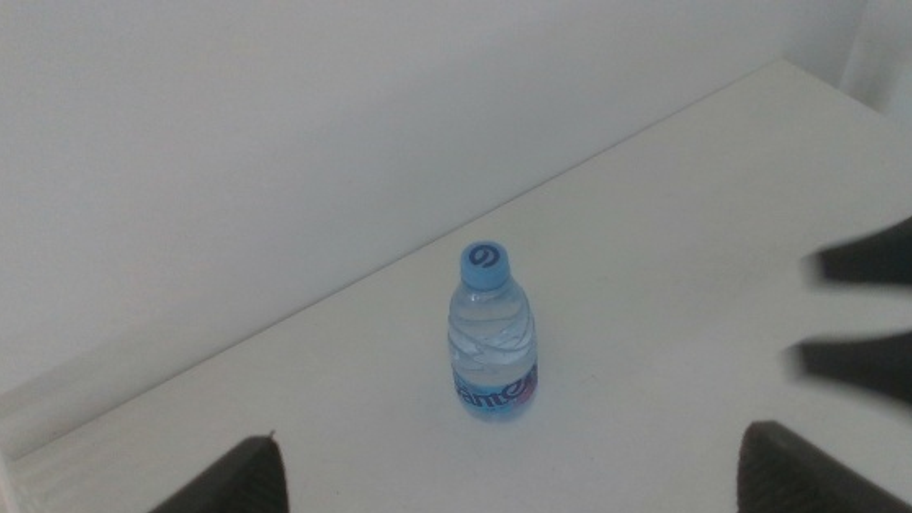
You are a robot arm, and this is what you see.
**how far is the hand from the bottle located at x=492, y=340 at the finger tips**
Looks like 38.2 centimetres.

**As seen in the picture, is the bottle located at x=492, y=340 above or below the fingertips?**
The bottle located at x=492, y=340 appears above the fingertips in the picture.

